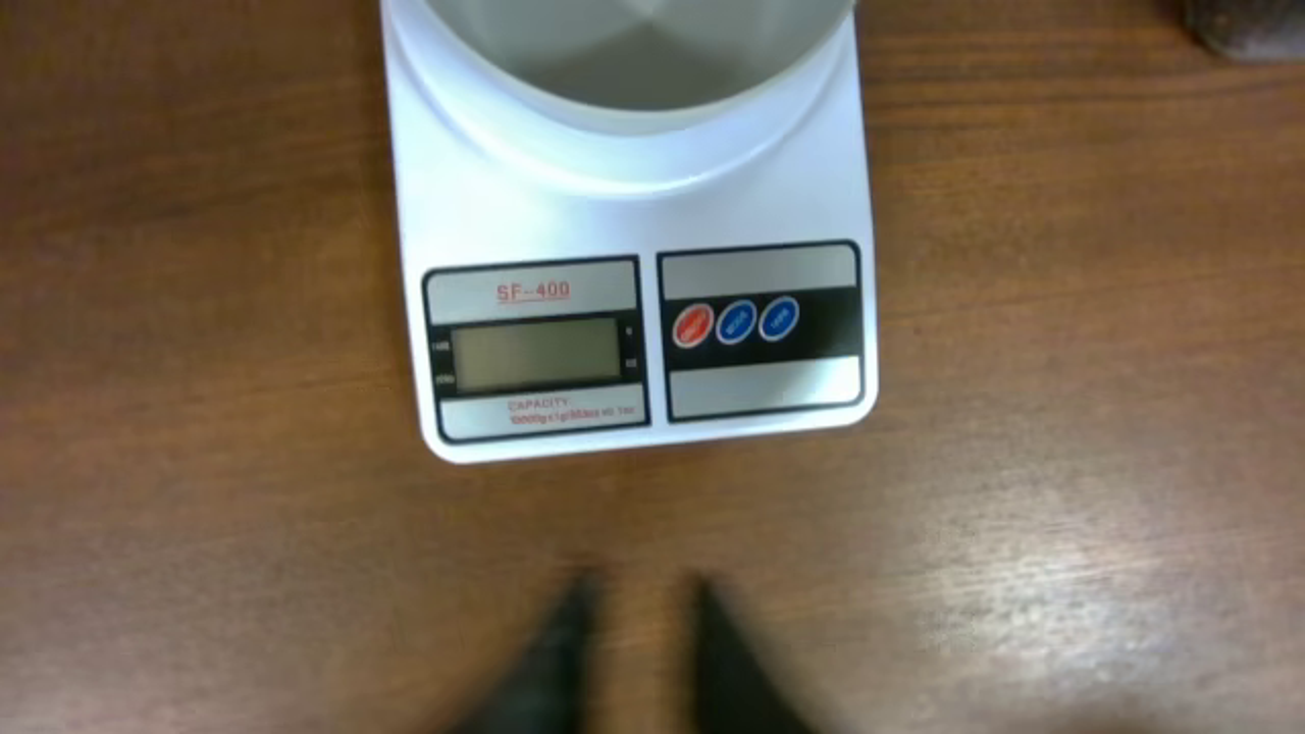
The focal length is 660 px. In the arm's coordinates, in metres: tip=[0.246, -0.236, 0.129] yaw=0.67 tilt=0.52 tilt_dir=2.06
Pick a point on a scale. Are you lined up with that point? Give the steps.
Scale: at (641, 243)
Where the gripper would land: (607, 485)
Gap right in the picture ≈ 0.009 m
Gap up in the picture ≈ 0.080 m
Picture right, in the arm's axes = (cos(yaw), sin(yaw)) = (cos(0.67), sin(0.67)) = (0.784, 0.621)
Picture up, in the arm's axes = (-sin(yaw), cos(yaw)) = (-0.621, 0.784)
Move = gap right × picture right + gap up × picture up = 0.009 × (0.784, 0.621) + 0.080 × (-0.621, 0.784) = (-0.043, 0.068) m
Goal = tip + move = (0.246, -0.236) + (-0.043, 0.068) = (0.203, -0.168) m
Length of the move = √((-0.043)² + 0.068²) = 0.080 m
Lined up (within 0.02 m)? 0.080 ≥ 0.02, so no
